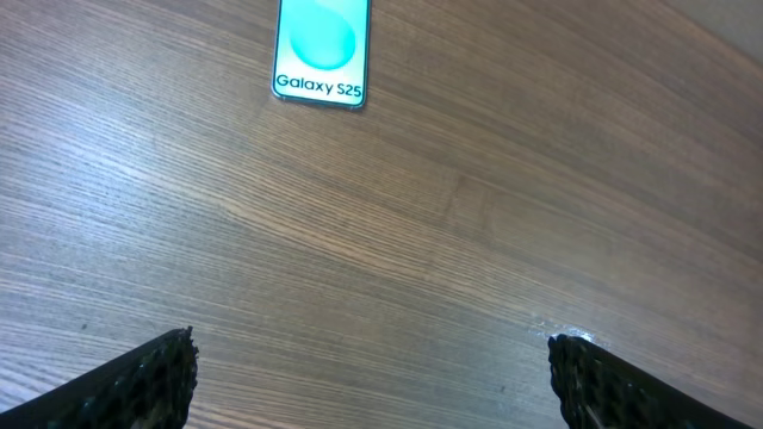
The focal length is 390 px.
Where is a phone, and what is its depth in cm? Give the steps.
Position in the image: (322, 30)
Edge pixels: (276, 50), (366, 54)
Size in the image = √((366 - 276)² + (54 - 50)²) = 90 px
Physical size ≈ 6.9 cm
Depth = focal length × physical size / size in the image = 390 × 6.9 / 90 = 29.9 cm
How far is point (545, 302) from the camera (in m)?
0.335
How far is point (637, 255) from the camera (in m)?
0.370
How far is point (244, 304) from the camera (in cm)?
26.6
